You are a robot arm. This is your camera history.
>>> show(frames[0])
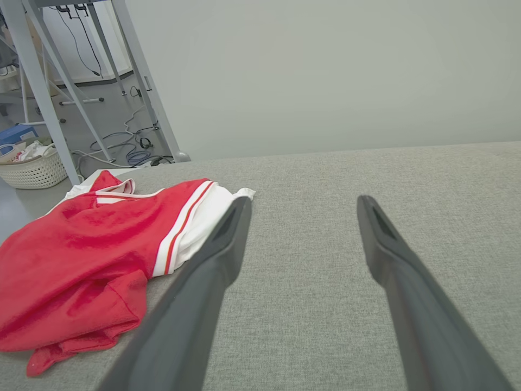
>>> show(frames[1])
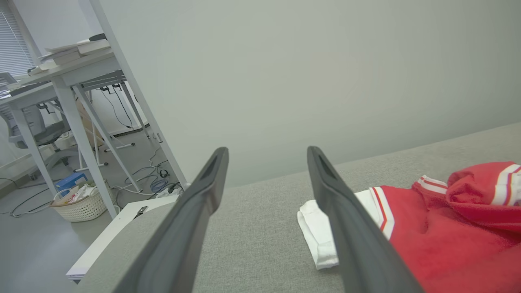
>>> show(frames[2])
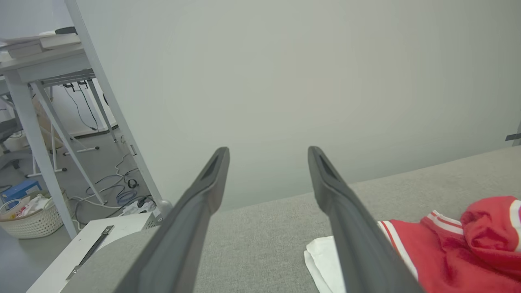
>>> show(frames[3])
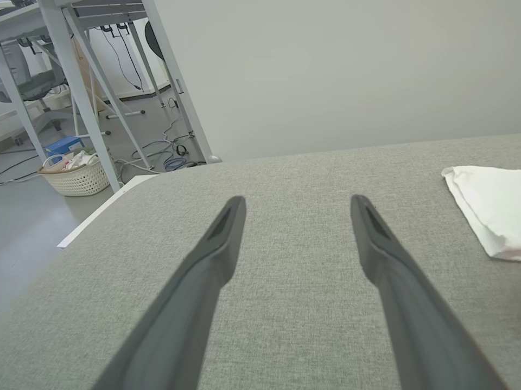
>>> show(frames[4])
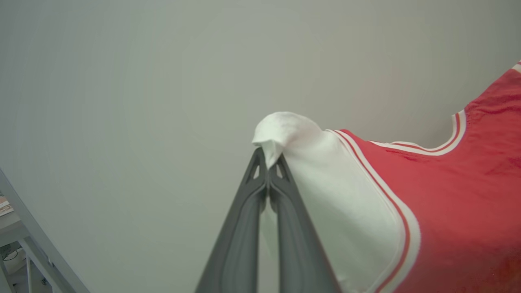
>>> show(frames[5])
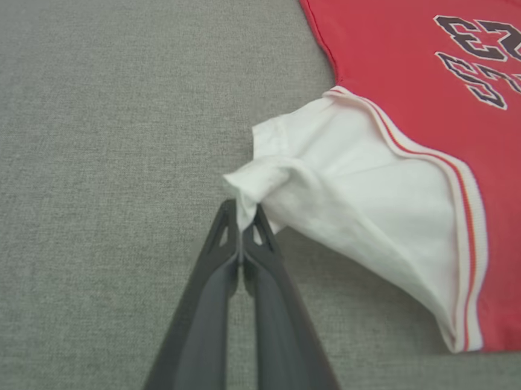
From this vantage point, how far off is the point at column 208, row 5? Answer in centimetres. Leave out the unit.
26.1
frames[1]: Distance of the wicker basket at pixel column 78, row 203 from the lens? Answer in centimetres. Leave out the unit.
105.0
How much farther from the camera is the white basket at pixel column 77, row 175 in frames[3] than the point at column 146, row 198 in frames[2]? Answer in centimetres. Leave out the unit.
19.2
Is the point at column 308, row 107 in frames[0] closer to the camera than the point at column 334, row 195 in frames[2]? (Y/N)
N.
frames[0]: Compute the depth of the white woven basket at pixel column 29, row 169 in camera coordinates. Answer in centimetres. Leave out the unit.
117.0
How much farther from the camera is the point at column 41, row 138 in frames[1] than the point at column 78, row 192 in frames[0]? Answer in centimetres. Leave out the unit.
128.4
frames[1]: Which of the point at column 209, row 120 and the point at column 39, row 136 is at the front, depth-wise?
point at column 209, row 120
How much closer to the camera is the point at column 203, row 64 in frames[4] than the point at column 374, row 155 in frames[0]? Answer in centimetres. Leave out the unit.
14.0
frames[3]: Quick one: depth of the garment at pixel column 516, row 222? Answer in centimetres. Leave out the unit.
19.4
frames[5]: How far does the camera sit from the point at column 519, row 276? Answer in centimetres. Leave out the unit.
14.2
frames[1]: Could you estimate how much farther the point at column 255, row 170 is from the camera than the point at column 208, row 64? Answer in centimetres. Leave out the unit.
14.7
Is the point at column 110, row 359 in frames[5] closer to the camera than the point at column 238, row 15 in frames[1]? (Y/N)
Y.
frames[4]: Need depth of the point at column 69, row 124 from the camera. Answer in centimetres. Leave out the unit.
29.3
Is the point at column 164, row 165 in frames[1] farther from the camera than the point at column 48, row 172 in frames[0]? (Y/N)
Y.
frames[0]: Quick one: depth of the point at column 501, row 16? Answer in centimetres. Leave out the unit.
42.0
